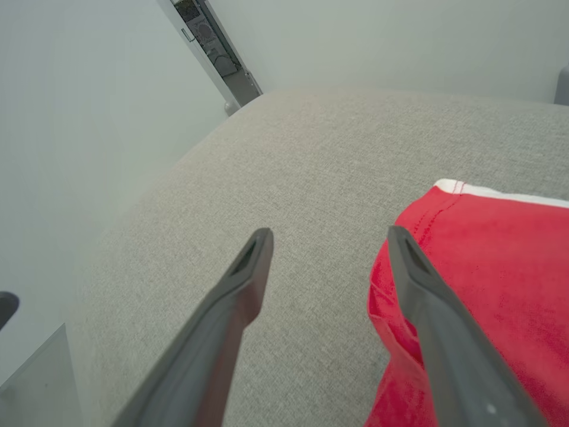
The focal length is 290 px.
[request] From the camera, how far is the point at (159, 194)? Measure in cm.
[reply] 46.9
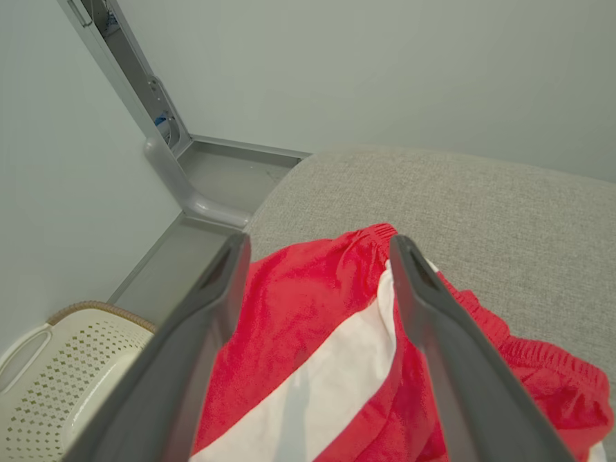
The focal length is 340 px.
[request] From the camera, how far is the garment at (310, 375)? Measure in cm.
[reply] 17.9
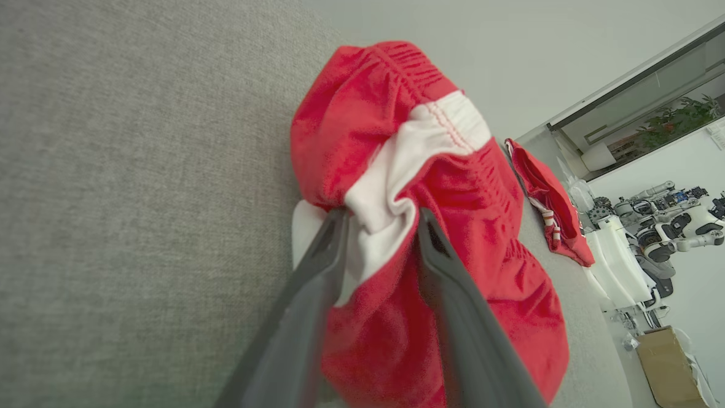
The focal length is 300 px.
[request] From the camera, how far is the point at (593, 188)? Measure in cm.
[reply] 345.0
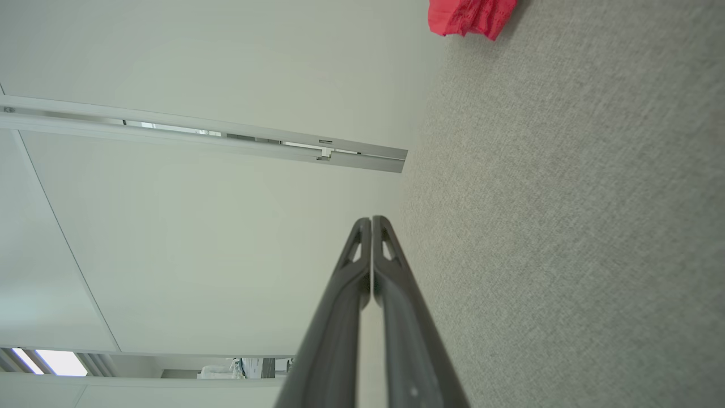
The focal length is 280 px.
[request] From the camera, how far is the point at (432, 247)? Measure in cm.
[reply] 30.3
